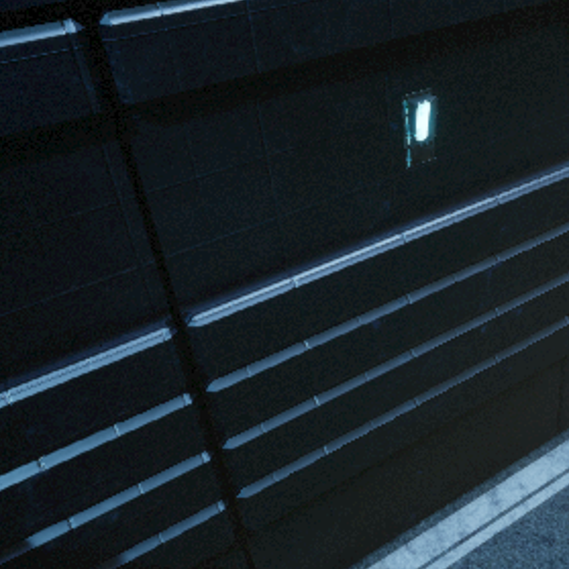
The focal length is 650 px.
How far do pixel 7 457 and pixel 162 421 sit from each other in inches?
58.4

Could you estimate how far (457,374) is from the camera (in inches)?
383

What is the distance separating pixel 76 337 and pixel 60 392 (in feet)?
1.78

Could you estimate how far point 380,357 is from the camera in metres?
8.69

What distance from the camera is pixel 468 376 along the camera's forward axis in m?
9.76

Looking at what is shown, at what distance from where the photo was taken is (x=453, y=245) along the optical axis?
27.2 ft

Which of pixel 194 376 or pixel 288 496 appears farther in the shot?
pixel 288 496

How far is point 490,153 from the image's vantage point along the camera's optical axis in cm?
807

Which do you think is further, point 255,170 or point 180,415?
point 180,415

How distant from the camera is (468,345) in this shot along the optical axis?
938cm

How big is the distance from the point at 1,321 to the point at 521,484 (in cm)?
909

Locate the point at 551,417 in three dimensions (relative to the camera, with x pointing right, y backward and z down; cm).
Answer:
(498, -1178, 243)

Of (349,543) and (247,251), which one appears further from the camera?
(349,543)

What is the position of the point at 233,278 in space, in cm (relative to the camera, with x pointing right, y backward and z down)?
(-51, -739, -10)

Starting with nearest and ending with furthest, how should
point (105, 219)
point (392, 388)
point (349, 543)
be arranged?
point (105, 219)
point (392, 388)
point (349, 543)

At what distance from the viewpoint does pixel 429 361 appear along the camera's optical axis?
9.17 m

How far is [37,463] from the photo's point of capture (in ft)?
24.1

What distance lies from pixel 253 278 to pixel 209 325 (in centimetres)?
77

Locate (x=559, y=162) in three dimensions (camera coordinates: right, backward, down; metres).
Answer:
(3.97, -8.77, -1.76)

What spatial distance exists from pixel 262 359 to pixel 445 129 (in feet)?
11.6

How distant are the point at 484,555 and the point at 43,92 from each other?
9.48 meters

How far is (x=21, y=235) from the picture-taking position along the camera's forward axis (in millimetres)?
6236

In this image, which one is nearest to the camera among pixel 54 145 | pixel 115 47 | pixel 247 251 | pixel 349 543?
pixel 115 47
